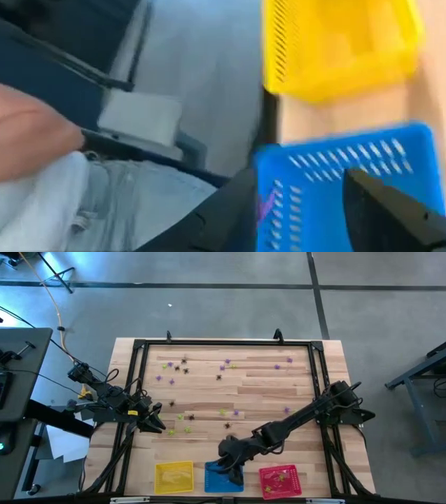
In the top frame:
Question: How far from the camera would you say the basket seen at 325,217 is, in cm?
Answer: 25 cm

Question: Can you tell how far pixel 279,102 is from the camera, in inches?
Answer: 13 in

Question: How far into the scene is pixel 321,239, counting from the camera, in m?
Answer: 0.24 m

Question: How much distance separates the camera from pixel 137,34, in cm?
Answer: 236 cm

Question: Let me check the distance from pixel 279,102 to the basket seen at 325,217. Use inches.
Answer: 5 in

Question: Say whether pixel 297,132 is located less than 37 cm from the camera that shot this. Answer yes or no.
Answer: yes

